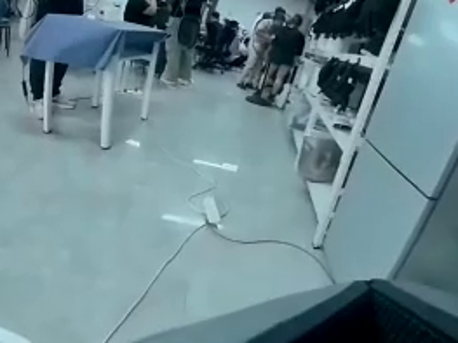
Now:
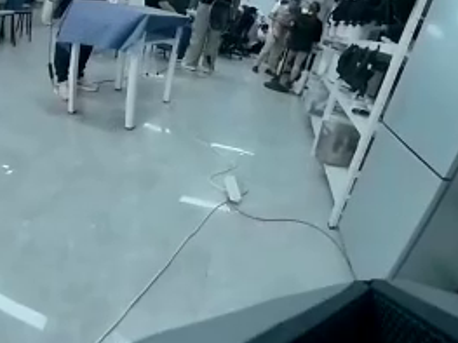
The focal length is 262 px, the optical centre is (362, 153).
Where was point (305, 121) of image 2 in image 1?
[287, 135]
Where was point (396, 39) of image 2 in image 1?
[376, 51]
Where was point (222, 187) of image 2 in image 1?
[200, 209]
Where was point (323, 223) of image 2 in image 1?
[306, 243]
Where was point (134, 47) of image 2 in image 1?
[111, 63]
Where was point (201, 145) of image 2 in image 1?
[180, 164]
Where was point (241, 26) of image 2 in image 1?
[222, 41]
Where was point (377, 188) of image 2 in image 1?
[361, 206]
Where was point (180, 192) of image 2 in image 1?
[160, 212]
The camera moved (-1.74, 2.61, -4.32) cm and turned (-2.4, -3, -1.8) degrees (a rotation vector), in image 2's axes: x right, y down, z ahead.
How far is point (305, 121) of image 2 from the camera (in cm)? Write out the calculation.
In image 1: (287, 135)
Lens distortion: small
With the camera's turn undone = (287, 135) rotated by (2.4, 3, 1.8) degrees = (302, 122)
Parallax in x = 302 - 305 = -3 px, too small to triangulate
Depth by eye: about 296.3 cm
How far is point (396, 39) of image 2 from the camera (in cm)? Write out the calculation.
In image 1: (376, 51)
Lens distortion: too large to triangulate
Depth by eye: about 127.4 cm
